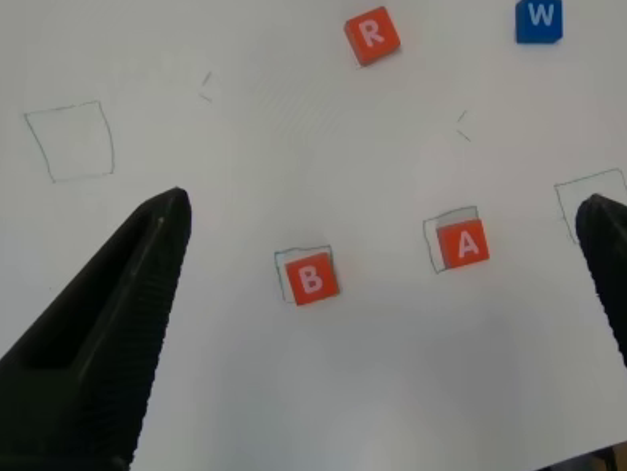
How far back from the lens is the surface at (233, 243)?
0.364 meters
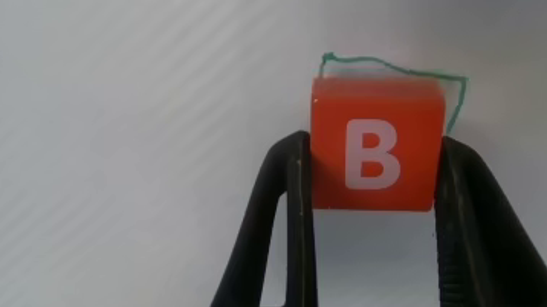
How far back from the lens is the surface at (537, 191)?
0.143 meters
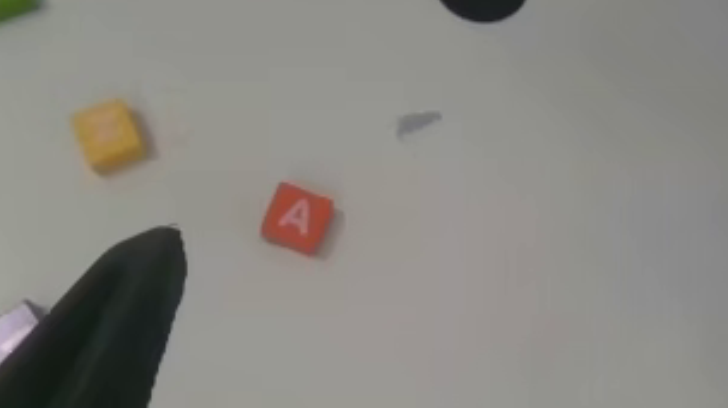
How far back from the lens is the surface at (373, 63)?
0.463 meters
